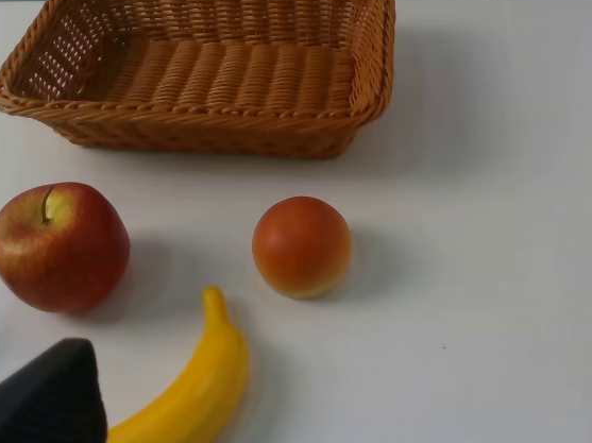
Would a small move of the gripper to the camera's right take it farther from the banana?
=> Yes
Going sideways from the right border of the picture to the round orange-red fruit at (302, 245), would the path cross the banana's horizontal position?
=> No
